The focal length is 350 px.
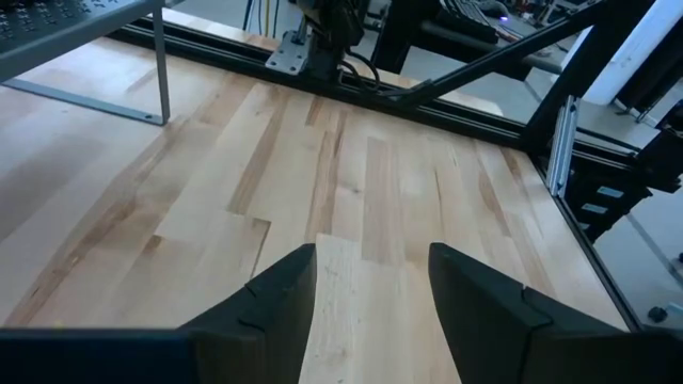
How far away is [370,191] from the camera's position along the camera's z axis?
38.9 cm

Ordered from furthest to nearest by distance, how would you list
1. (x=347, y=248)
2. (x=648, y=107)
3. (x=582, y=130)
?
1. (x=648, y=107)
2. (x=582, y=130)
3. (x=347, y=248)

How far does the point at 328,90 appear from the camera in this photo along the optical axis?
20.60 inches

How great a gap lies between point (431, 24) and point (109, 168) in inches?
29.78

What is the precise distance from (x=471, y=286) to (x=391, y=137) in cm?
42.6

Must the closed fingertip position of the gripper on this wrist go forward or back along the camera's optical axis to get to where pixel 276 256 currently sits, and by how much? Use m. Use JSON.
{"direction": "forward", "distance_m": 0.184}

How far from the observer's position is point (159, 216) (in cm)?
29.3

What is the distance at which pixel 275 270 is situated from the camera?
83 mm

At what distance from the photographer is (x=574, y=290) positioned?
352mm

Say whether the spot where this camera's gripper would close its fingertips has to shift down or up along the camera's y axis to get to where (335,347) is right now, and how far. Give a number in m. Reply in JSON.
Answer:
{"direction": "down", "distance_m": 0.090}

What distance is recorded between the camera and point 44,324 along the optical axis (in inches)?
8.34

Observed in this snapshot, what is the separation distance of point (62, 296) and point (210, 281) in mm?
92

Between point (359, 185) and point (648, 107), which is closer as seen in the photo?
point (359, 185)

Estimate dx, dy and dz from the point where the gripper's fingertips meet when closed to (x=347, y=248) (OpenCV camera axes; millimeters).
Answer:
(-7, 29, 209)

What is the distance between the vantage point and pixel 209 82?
478mm

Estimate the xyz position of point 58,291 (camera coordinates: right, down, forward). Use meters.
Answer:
(-0.191, 0.064, 0.228)

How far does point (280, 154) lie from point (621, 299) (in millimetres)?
400

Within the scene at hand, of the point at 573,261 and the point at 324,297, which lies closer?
the point at 324,297

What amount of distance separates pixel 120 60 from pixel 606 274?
2.165 ft

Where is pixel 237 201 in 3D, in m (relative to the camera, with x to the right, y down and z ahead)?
(-0.101, 0.005, 0.328)

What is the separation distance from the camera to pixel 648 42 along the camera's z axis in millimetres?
3214

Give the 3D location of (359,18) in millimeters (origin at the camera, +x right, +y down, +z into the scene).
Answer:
(22, -261, 506)

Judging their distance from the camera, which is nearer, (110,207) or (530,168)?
(110,207)

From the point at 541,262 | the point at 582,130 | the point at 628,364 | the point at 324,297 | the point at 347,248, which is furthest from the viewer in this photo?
the point at 582,130

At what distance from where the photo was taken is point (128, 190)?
1.001ft

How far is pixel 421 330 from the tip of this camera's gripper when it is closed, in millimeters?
195

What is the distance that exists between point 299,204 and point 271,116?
162 millimetres
